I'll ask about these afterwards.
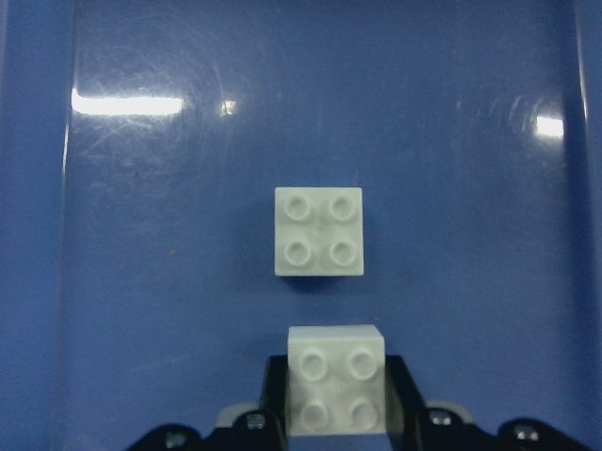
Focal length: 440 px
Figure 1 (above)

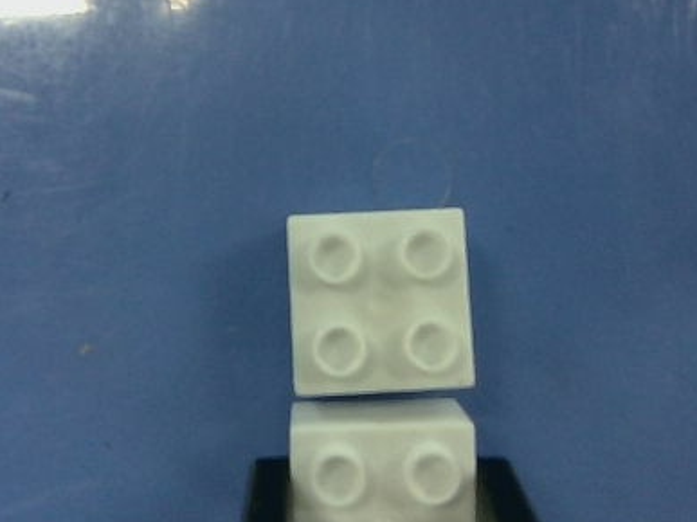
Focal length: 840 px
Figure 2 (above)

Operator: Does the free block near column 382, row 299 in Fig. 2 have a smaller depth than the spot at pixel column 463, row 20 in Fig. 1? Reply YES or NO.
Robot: YES
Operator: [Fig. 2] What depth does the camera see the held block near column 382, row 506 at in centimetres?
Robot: 14.6
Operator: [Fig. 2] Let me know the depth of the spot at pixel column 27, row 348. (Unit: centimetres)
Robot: 16.2
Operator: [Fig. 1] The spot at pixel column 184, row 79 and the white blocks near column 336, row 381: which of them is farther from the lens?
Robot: spot at pixel column 184, row 79
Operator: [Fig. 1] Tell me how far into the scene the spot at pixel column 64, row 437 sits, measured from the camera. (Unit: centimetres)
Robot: 16.3
